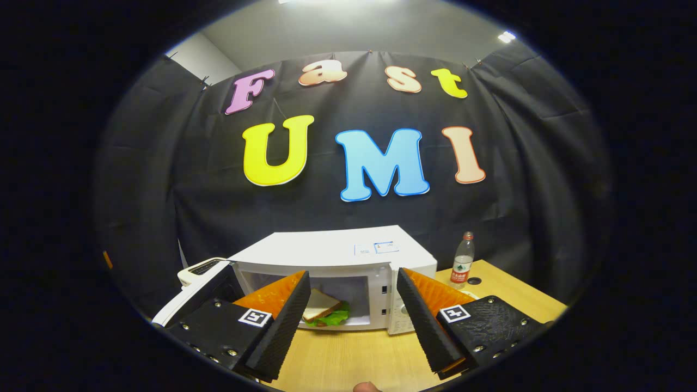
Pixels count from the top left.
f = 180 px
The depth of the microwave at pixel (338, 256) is 12 in.
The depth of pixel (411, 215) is 25 in.
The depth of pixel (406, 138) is 25 in.
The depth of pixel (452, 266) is 23 in.
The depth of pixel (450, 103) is 25 in.
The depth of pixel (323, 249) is 14 in.
